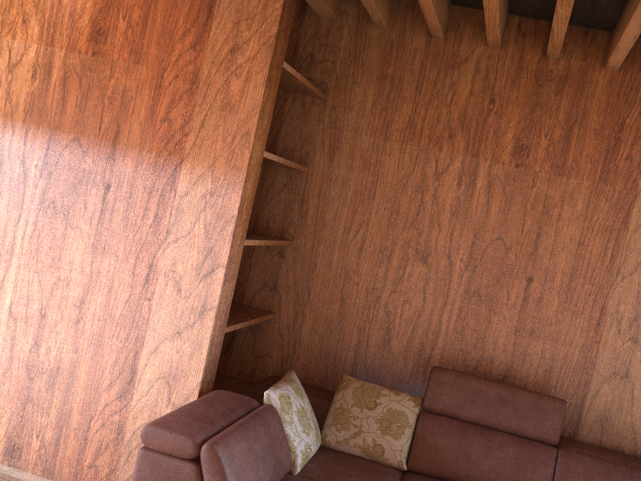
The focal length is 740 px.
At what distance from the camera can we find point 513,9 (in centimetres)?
344

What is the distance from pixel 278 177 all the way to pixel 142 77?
3.13 feet

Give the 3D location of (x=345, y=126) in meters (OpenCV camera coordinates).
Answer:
(0.13, -0.57, 3.72)

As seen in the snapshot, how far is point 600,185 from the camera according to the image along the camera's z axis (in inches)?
134

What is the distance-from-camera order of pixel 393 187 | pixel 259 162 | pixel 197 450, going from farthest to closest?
1. pixel 393 187
2. pixel 259 162
3. pixel 197 450

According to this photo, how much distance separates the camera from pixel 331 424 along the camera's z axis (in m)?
3.33

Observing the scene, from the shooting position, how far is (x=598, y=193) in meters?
3.41

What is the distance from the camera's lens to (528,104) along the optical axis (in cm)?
350

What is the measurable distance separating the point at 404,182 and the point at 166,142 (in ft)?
3.94

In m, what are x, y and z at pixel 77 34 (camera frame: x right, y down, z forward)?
(-1.00, -0.85, 3.15)

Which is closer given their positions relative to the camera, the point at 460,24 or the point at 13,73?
the point at 13,73

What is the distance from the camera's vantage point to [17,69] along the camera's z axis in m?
3.21

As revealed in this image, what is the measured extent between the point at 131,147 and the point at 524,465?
215 centimetres

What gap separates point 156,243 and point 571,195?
1.91 metres

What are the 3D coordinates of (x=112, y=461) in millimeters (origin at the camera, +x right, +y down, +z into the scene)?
(-853, 910, 3092)

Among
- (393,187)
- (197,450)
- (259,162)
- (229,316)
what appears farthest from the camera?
(393,187)

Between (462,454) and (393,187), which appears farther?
(393,187)

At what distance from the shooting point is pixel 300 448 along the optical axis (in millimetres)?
2991

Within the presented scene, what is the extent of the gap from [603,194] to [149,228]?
2.07 metres

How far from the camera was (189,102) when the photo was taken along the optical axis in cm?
302

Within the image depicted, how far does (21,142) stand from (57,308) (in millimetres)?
716

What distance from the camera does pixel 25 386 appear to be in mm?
3195

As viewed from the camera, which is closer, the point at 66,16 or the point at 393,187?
the point at 66,16
